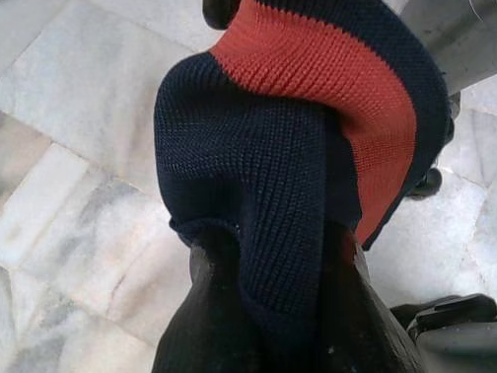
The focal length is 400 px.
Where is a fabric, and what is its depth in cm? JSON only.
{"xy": [311, 118], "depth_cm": 6.9}
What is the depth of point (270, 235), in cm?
6.2
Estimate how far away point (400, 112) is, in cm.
7.7
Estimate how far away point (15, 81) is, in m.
0.893
